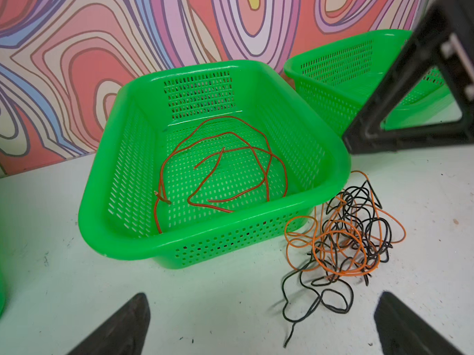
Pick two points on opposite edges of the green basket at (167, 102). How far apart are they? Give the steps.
Actual size ≈ 27.3 cm
Edge pixels: (82, 199), (320, 118)
Apparent size = √((320 - 82)² + (199 - 118)²) = 251 px
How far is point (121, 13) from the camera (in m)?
0.38
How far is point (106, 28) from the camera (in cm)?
38.0
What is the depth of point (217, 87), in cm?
47.5
